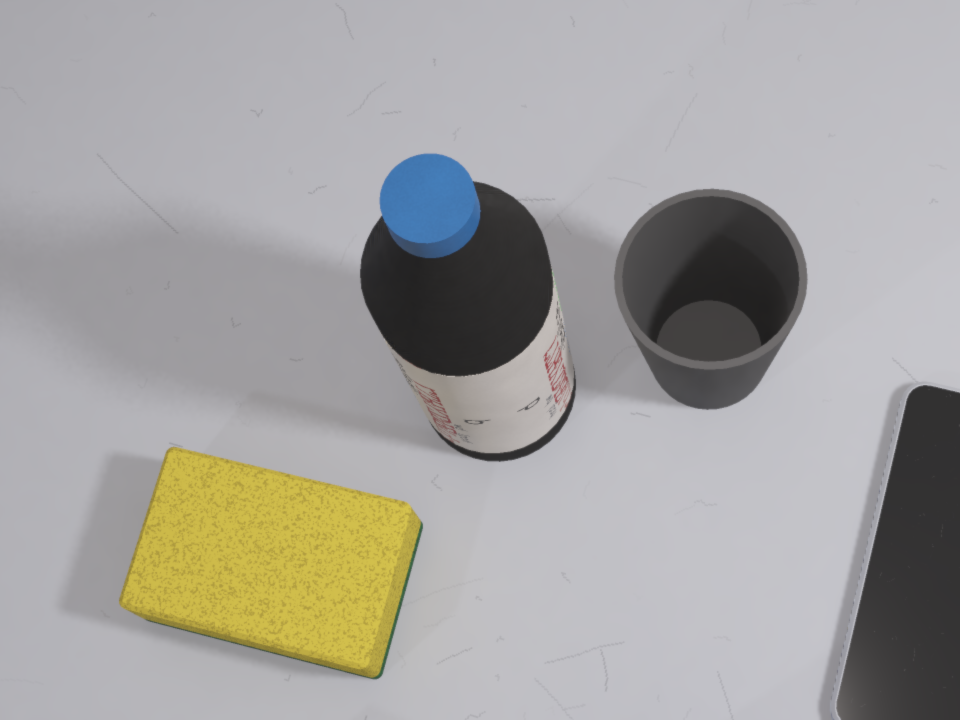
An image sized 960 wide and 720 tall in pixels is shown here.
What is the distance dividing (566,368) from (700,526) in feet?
0.288

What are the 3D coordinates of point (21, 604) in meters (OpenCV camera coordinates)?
(-0.192, 0.102, 0.739)

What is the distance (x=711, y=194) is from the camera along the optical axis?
658 millimetres

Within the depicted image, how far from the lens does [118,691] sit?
2.373 feet

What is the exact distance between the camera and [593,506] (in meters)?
0.723

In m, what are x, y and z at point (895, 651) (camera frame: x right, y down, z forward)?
(0.161, 0.113, 0.684)

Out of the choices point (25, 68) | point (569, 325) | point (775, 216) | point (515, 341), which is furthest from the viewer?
point (25, 68)

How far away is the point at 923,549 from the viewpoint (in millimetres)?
694

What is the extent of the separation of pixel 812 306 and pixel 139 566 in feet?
0.970

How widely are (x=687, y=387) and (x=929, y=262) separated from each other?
5.11 inches

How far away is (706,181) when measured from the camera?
0.759 metres

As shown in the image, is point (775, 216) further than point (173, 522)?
No

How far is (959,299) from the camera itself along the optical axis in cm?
73.1

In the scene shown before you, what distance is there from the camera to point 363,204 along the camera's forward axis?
77.5cm

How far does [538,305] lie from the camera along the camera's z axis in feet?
1.961

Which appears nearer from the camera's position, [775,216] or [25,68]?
[775,216]

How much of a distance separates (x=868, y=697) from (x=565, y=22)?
12.66 inches

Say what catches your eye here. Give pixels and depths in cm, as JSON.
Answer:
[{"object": "sponge", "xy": [273, 562], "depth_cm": 69.5}]
